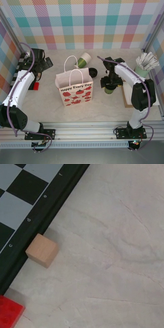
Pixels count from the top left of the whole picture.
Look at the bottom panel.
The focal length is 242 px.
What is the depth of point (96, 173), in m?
0.39
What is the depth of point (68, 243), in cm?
34.8
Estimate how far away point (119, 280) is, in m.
0.35
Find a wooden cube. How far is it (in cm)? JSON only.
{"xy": [42, 250], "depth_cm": 30.7}
